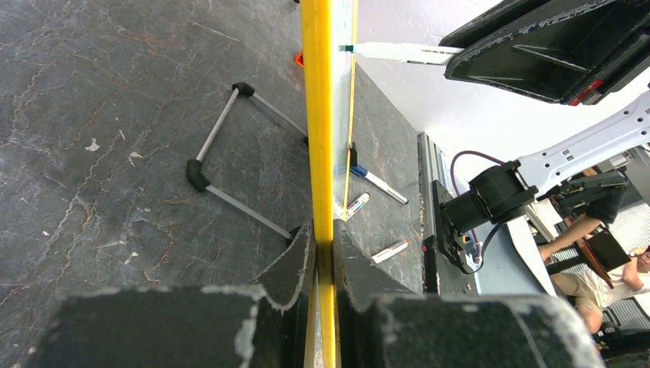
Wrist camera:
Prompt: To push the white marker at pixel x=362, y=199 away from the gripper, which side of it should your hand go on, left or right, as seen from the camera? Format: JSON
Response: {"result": "left"}

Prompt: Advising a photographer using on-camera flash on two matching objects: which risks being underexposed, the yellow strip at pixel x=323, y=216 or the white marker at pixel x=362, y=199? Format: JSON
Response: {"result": "the white marker"}

